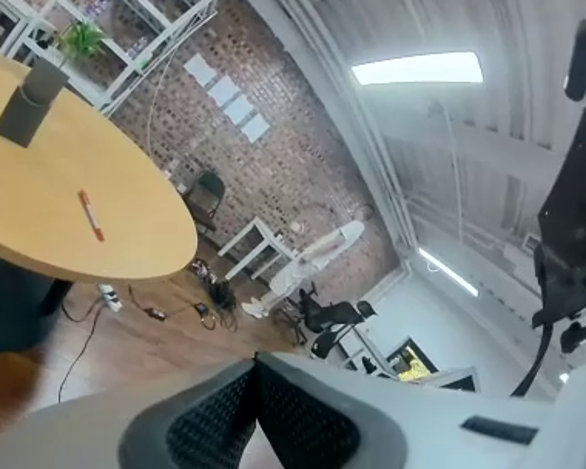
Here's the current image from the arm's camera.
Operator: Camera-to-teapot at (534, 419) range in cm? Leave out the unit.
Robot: not in frame
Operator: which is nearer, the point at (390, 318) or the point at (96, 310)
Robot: point at (96, 310)
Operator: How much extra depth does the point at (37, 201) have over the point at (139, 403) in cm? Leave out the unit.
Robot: 18.2
